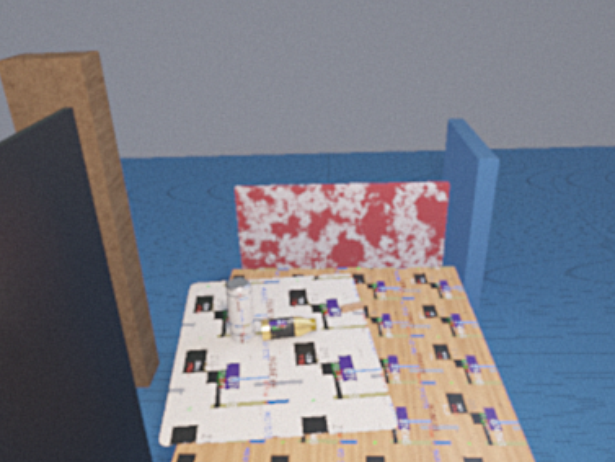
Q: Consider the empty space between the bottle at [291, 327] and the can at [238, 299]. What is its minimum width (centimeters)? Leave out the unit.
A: 1.3
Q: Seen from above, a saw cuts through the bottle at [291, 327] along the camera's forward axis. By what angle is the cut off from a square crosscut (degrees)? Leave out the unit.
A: 10
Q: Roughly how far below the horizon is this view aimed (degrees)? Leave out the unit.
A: 24
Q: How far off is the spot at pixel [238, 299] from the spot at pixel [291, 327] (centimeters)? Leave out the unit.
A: 12.7
